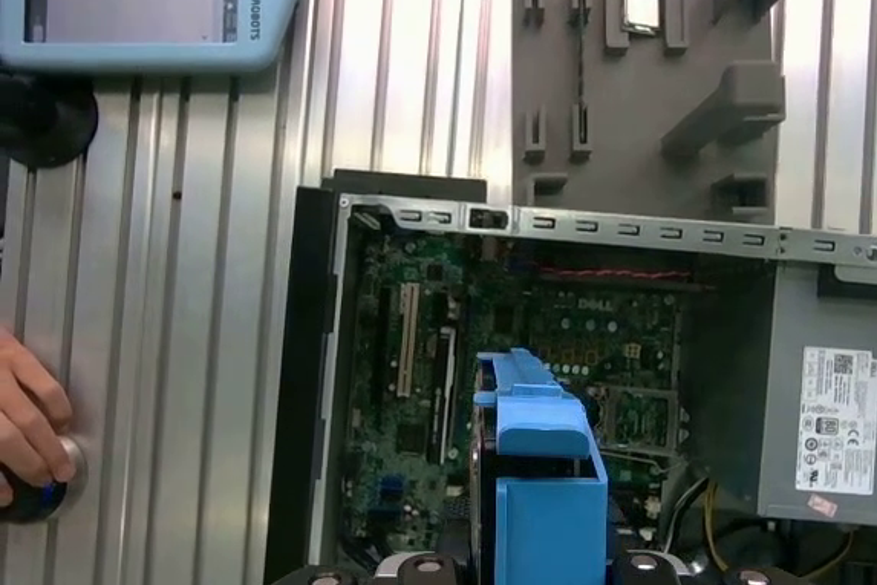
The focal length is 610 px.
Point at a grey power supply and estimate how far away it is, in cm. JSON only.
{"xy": [834, 408], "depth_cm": 32.6}
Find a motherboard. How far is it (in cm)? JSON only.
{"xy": [524, 317], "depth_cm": 46.8}
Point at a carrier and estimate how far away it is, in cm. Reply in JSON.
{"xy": [544, 513], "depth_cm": 11.2}
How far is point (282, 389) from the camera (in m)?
0.310
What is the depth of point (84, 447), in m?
0.485
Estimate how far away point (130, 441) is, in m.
0.484
